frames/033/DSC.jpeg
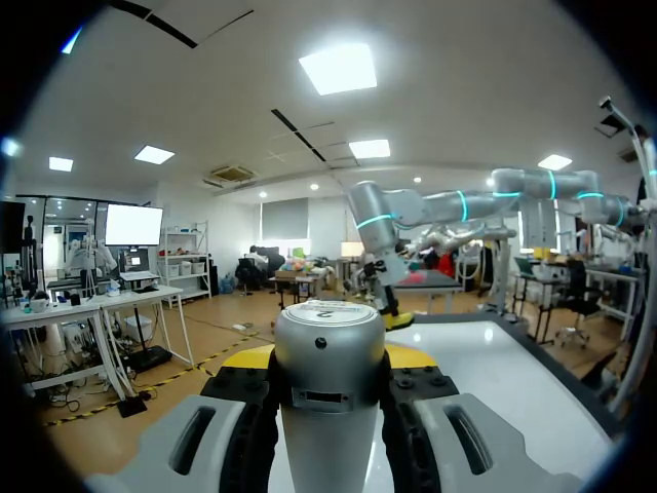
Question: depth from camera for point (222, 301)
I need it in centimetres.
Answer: Point (222, 301) sits about 400 cm away.

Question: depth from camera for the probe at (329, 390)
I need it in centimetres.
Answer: Approximately 7 cm.

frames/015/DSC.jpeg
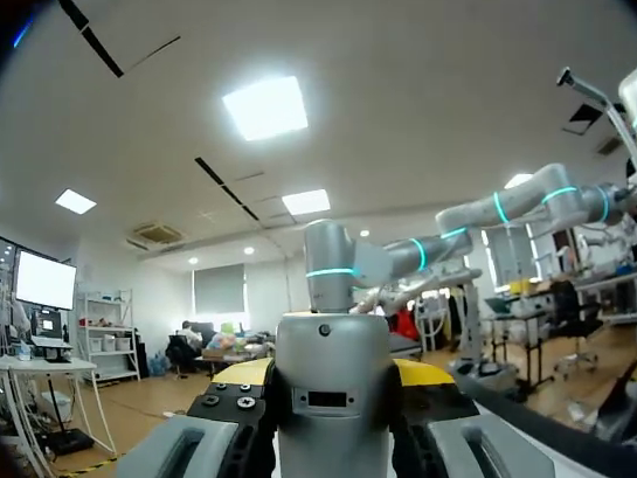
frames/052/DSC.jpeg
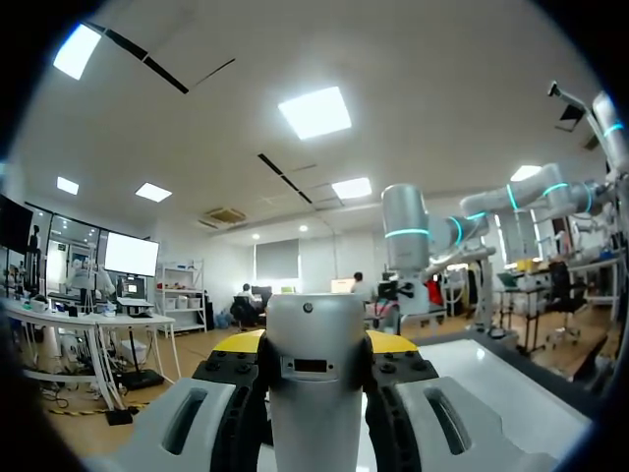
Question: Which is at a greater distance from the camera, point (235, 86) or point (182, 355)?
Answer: Point (182, 355) is more distant.

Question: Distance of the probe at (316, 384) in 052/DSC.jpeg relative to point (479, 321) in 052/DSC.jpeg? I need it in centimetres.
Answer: Estimated: 257 cm.

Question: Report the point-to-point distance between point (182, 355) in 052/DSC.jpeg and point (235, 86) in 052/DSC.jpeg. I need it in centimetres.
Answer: Roughly 342 cm in a straight line.

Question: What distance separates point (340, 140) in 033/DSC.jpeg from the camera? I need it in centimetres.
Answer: Roughly 292 cm.

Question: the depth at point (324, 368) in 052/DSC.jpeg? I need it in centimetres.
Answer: I'd say 8 cm.

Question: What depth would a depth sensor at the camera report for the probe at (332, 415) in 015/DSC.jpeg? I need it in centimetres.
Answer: Approximately 7 cm.

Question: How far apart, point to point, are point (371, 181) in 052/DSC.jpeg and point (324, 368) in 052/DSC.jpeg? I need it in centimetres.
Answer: Looks like 351 cm.

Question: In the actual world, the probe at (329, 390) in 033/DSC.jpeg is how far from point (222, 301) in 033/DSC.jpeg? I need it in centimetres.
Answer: Looks like 464 cm.

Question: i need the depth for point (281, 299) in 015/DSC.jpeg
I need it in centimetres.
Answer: I'd estimate 488 cm.

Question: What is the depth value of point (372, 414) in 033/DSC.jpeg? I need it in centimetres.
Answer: Around 8 cm.

